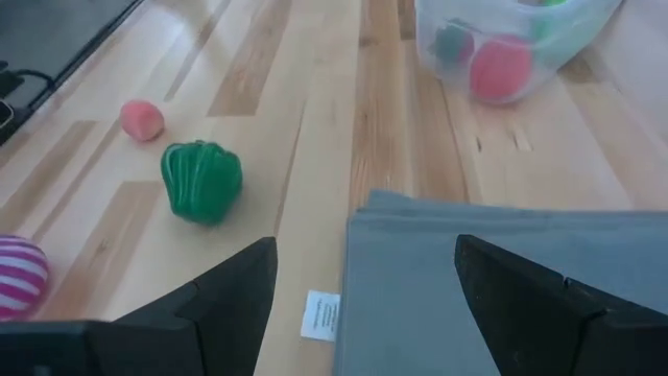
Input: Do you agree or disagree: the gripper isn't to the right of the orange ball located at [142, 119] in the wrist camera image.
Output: disagree
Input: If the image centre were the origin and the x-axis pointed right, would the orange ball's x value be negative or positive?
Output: negative
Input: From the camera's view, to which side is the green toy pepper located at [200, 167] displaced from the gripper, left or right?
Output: left
